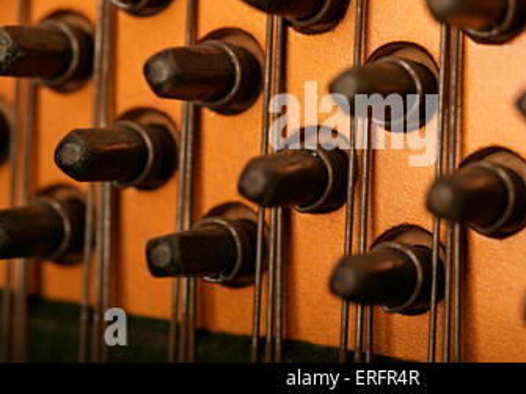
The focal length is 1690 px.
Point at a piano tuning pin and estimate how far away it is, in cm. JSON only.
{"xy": [121, 151], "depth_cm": 24.8}
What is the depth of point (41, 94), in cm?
27.1
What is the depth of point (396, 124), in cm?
23.3
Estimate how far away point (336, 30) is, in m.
0.241
